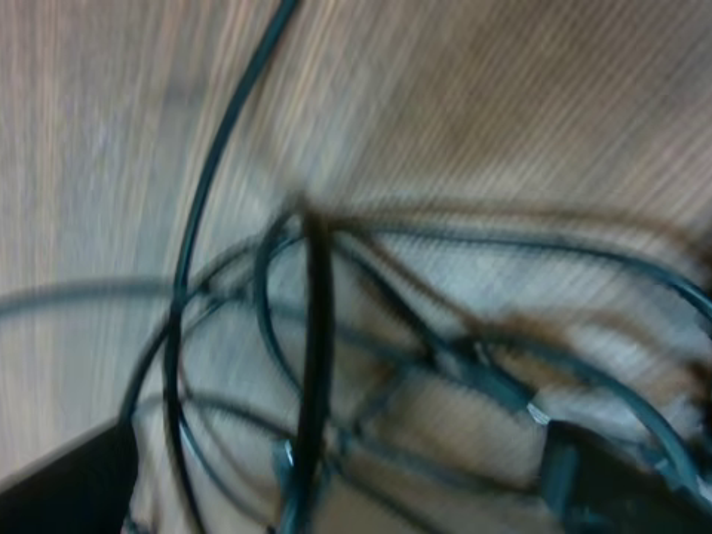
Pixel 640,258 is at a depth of 10.7 centimeters.
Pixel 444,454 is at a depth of 15.7 centimeters.
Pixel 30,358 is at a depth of 25.5 centimeters.
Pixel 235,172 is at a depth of 14.4 centimeters.
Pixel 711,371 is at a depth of 11.1 centimeters.
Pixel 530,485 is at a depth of 14.7 centimeters.
